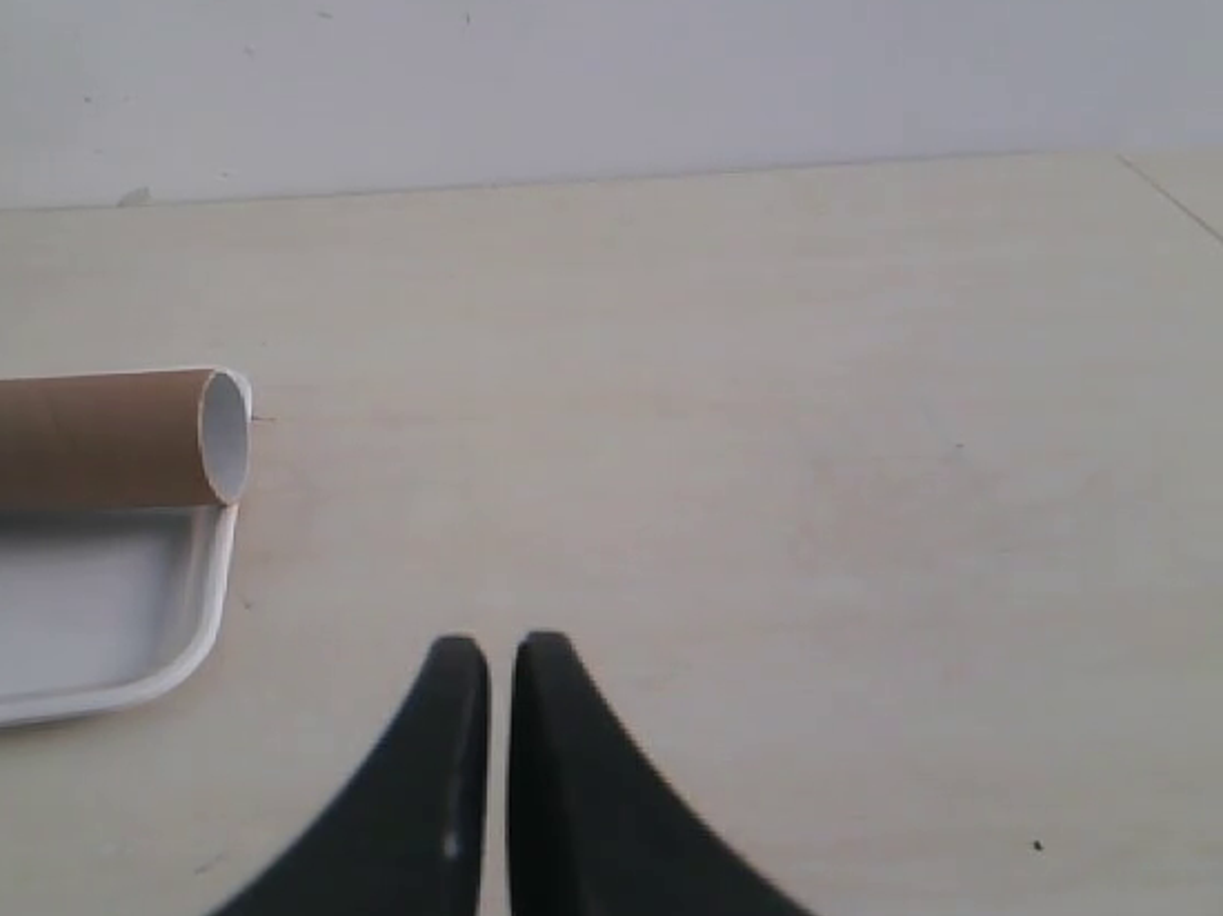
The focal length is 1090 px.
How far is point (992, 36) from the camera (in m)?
0.596
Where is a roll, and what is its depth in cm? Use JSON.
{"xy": [158, 439], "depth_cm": 36.3}
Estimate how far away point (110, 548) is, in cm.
39.2
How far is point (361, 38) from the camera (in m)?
0.596
